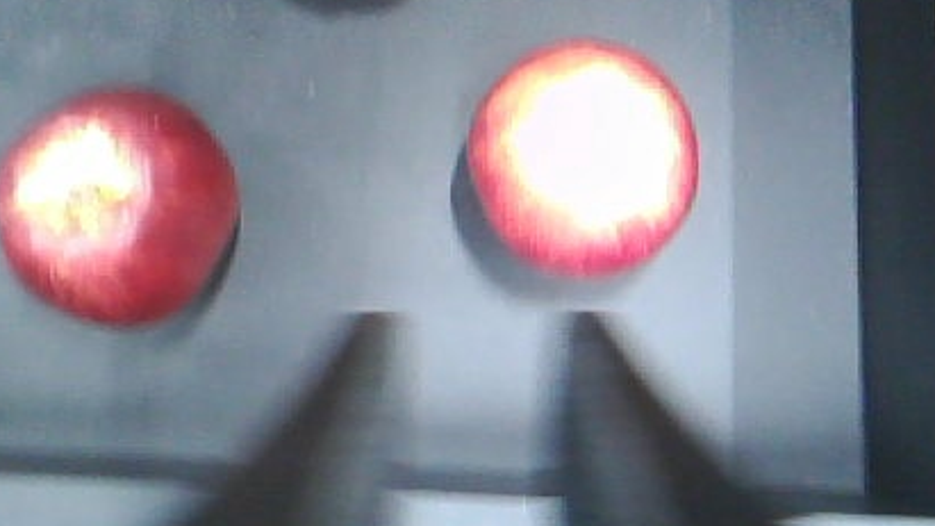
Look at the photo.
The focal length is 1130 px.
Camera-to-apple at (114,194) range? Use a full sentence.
Looking through the camera, the apple at (114,194) is about 13.1 inches away.
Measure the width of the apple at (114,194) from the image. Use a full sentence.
Measured across, the apple at (114,194) comes to 2.8 inches.
